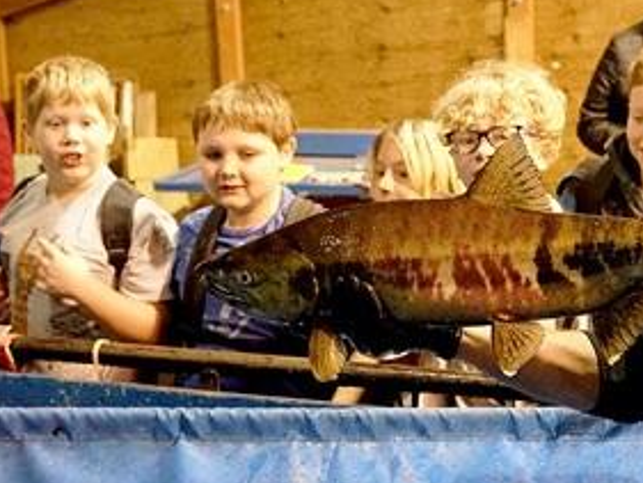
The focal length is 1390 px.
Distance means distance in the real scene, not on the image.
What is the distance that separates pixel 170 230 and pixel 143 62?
421cm

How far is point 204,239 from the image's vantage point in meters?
3.14

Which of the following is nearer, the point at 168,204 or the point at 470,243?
the point at 470,243

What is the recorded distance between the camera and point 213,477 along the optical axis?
7.80 ft

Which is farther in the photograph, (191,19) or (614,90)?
(191,19)

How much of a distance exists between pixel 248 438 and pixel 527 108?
3.81 feet

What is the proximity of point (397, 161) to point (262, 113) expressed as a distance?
0.35 metres

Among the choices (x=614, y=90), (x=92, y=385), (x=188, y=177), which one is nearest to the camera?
(x=92, y=385)

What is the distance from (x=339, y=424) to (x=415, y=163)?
0.98 meters

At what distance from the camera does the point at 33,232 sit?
3492 mm

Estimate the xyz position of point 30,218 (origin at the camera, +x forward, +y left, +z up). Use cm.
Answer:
(356, 72, 6)

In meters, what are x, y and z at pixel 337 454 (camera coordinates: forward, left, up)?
(2.39, -0.03, -0.36)

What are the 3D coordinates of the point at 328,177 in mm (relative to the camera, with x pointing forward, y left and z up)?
(5266, -27, 241)

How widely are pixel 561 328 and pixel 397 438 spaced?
343 mm

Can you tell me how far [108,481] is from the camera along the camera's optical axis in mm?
2400

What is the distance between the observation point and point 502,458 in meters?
2.36

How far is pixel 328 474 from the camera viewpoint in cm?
237

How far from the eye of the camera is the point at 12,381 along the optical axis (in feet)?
10.1

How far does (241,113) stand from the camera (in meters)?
3.12

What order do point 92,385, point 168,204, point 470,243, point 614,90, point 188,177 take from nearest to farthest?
point 470,243 → point 92,385 → point 614,90 → point 188,177 → point 168,204

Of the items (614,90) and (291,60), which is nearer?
(614,90)

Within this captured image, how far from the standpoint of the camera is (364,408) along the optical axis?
2.44 m

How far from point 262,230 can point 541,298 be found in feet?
5.33
